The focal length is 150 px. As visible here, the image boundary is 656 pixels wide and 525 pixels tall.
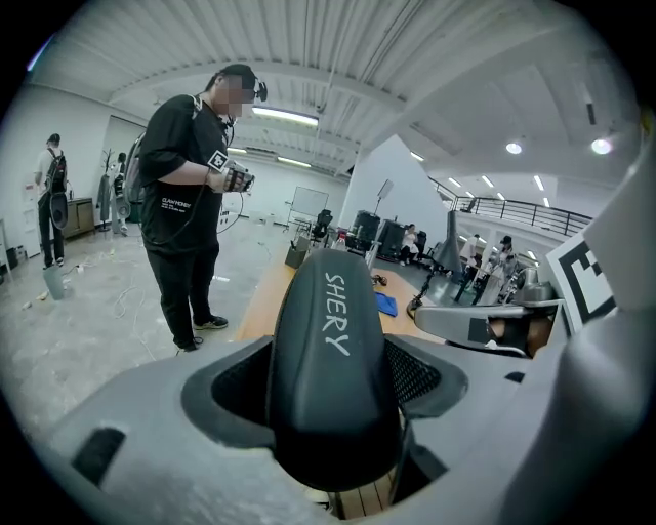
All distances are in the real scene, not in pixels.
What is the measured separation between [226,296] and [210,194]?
1.366 metres

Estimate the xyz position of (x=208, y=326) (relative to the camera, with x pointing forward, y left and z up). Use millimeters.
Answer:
(1058, 1003, -545)

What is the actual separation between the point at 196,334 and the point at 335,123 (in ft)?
13.421

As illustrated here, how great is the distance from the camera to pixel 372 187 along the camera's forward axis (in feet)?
11.170

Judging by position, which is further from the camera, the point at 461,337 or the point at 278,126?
the point at 278,126

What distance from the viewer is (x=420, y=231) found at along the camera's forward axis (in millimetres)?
4269

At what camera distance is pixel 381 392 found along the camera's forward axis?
0.071 m

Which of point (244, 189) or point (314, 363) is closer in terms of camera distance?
point (314, 363)

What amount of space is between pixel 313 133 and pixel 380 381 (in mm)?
4319

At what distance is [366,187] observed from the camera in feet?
10.960

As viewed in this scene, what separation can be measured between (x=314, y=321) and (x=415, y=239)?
16.300 feet

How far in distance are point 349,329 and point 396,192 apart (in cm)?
444.5

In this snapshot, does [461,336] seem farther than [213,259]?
No

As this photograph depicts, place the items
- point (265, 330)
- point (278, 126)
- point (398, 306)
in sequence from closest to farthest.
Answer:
point (265, 330), point (398, 306), point (278, 126)

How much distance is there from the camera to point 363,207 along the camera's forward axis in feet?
11.358

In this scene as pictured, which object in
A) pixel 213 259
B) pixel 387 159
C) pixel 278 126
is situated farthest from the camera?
pixel 387 159

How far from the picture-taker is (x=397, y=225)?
3.736 meters

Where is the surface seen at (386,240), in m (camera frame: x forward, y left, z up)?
(3.786, -1.502, 0.547)

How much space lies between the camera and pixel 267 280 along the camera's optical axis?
62.8cm

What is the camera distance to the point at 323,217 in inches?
164.73

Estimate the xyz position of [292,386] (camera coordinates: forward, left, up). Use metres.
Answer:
(0.066, 0.018, -0.064)

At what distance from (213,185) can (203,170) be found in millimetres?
70

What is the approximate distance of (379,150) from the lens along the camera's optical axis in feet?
10.424
